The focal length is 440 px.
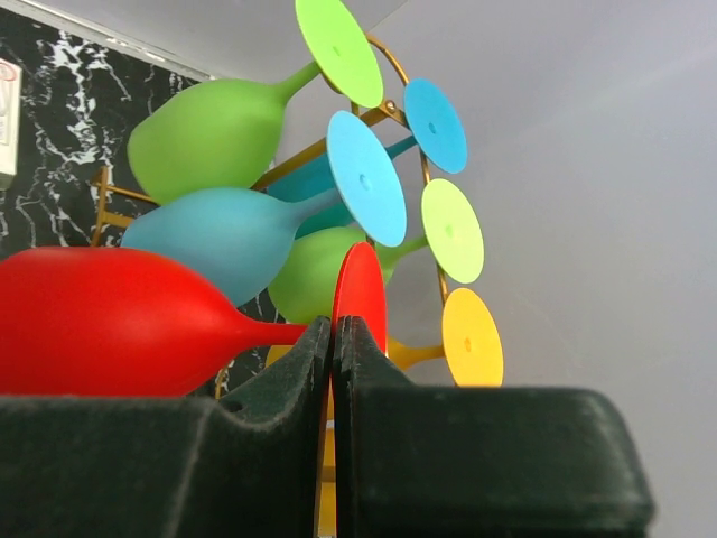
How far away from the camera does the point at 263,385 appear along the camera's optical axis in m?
0.084

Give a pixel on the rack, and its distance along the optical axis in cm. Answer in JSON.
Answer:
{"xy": [100, 213], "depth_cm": 41.0}

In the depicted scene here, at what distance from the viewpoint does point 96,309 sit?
16.8cm

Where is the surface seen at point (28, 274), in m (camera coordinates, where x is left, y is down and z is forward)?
(0.132, 0.000, 0.173)

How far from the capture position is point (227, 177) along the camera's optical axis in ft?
0.947

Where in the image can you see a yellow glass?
(471, 336)

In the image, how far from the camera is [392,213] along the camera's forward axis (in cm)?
24.5

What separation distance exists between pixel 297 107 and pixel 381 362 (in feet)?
2.222

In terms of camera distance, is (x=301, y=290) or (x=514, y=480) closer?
(x=514, y=480)

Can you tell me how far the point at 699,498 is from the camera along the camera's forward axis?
1.091 ft

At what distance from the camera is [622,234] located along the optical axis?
0.375 meters

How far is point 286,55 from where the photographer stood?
640 millimetres

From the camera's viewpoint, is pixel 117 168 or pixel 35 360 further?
pixel 117 168

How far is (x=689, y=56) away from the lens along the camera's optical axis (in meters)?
0.354

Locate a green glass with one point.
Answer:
[213, 140]

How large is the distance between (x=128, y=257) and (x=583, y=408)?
199 millimetres

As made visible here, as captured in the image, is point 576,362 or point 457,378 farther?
point 576,362

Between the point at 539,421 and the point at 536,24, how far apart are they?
1.695 ft

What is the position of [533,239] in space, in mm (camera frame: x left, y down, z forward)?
(-170, -33, 427)

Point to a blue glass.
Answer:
[224,230]

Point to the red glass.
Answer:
[112, 319]

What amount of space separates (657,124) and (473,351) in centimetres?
25.9
